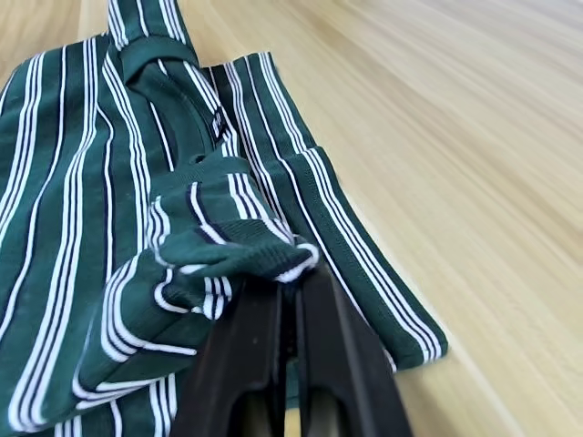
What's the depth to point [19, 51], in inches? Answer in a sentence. Seen from the camera, point [19, 51] lies at a depth of 11.2 inches.
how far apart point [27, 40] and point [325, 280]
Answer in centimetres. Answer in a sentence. The distance of point [27, 40] from point [325, 280] is about 45.1 centimetres.
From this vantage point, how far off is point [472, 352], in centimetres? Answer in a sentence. Measured from the camera, point [472, 352] is 12.8 centimetres away.
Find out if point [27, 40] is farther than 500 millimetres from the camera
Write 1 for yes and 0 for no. 0
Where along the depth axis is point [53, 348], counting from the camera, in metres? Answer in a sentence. The depth of point [53, 348] is 0.120 metres.
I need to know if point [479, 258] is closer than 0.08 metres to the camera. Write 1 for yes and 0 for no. 0
